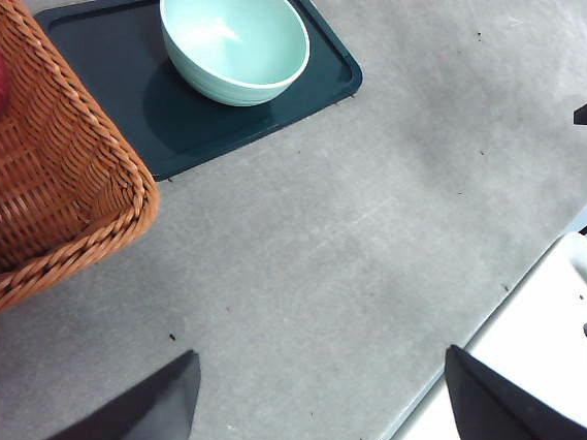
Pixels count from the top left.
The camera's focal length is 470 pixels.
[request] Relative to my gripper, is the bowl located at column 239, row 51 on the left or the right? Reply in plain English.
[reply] The lateral correction needed for the bowl located at column 239, row 51 is to the left.
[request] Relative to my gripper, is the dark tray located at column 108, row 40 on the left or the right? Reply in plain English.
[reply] The lateral correction needed for the dark tray located at column 108, row 40 is to the left.
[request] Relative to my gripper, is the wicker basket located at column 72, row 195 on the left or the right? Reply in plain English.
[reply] The lateral correction needed for the wicker basket located at column 72, row 195 is to the left.
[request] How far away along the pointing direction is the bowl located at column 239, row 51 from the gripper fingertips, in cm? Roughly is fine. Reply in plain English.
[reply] The axial distance from the jaws to the bowl located at column 239, row 51 is 36cm.
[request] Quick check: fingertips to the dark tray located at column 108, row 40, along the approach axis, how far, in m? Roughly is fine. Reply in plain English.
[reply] In the pointing direction, the distance still to close between the jaws and the dark tray located at column 108, row 40 is 0.32m.
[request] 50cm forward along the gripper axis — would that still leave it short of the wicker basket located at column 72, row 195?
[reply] no
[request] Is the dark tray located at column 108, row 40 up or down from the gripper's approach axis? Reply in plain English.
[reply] In the gripper's frame, pointing straight at the dark tray located at column 108, row 40 requires the gripper to move up.
